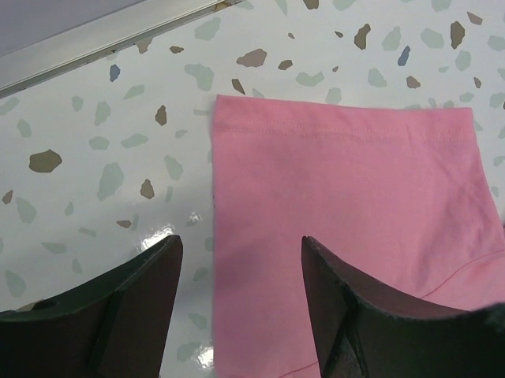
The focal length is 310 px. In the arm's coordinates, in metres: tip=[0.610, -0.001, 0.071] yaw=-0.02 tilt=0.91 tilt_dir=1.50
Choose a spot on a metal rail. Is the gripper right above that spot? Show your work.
Metal rail: at (103, 35)
Going straight down, the gripper lands at: (238, 234)
Gap right in the image ~ -0.090 m
Gap up in the image ~ 0.130 m
Image right, in the arm's axes = (cos(yaw), sin(yaw)) = (cos(-0.02), sin(-0.02)) = (1.000, -0.020)
Image up, in the arm's axes = (-sin(yaw), cos(yaw)) = (0.020, 1.000)
Move = gap right * image right + gap up * image up = -0.090 * (1.000, -0.020) + 0.130 * (0.020, 1.000) = (-0.087, 0.132) m
Goal = tip + move = (0.610, -0.001) + (-0.087, 0.132) = (0.523, 0.131) m
Length of the move = sqrt((-0.087)**2 + 0.132**2) = 0.158 m
Lined up (within 0.02 m)? 0.158 >= 0.02, so no
